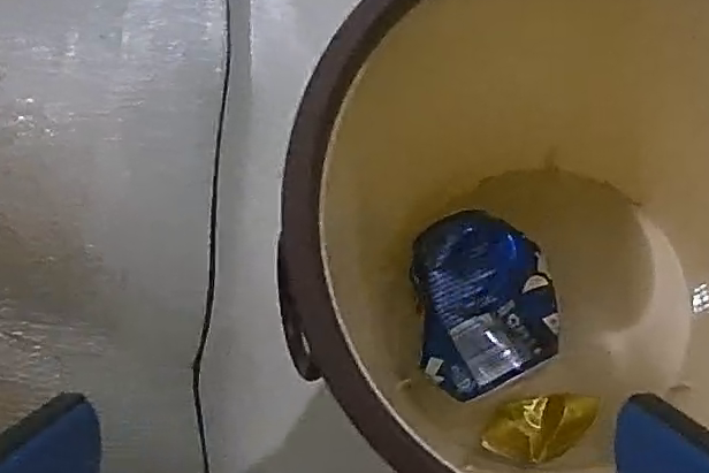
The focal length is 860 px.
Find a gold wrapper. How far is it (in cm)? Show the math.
Position in the image: (541, 428)
Endpoints: (483, 429), (587, 429)
Span in pixels = 587 − 483 = 104 px
Actual span ≈ 6.4 cm
Depth = focal length × actual span / span in pixels = 860 × 6.4 / 104 = 52.9 cm
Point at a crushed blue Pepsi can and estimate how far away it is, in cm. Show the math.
Position in the image: (477, 272)
Endpoints: (473, 209), (496, 387)
Span in pixels = √((496 − 473)² + (387 − 209)²) = 179 px
Actual span ≈ 10.6 cm
Depth = focal length × actual span / span in pixels = 860 × 10.6 / 179 = 50.9 cm
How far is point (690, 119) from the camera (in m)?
0.424
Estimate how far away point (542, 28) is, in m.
0.382
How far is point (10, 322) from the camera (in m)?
0.273
